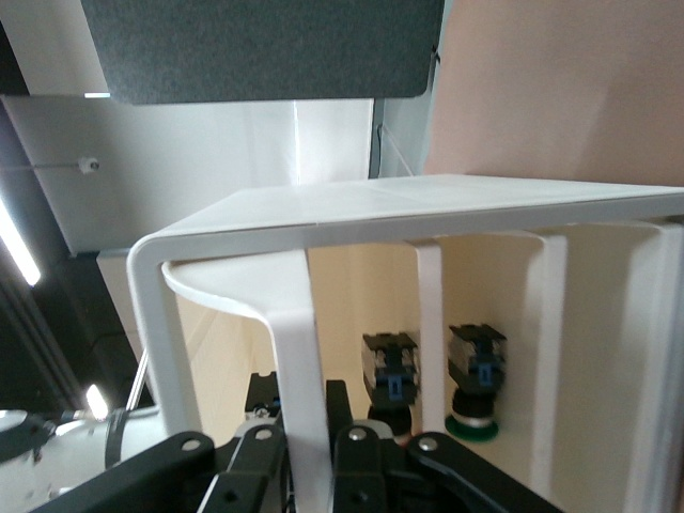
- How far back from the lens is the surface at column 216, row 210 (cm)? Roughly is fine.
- Depth: 30 cm.
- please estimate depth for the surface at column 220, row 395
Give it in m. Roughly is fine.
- It's 0.27 m away.
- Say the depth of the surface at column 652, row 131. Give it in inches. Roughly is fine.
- I'd say 10 in.
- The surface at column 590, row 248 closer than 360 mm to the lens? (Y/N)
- Y
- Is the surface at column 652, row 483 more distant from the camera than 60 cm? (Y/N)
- N
